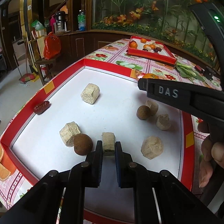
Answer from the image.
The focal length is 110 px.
Is it the larger pale chunk at (90, 93) or the tabletop at (109, 57) that's closer to the camera?
[A] the tabletop
[B] the larger pale chunk
Answer: [B]
How about the larger pale chunk at (90, 93), does it exceed 4.3 cm across?
[A] No
[B] Yes
Answer: [A]
I'm wondering how far the larger pale chunk at (90, 93) is from the tabletop at (109, 57).
[A] 23.9 cm
[B] 43.5 cm
Answer: [A]
What is the depth value of the small pale cut block at (108, 142)?
[A] 11.4 cm
[B] 18.8 cm
Answer: [A]
Camera-to-brown round fruit at (82, 144) range?
[A] 11.3 cm
[B] 16.9 cm
Answer: [A]
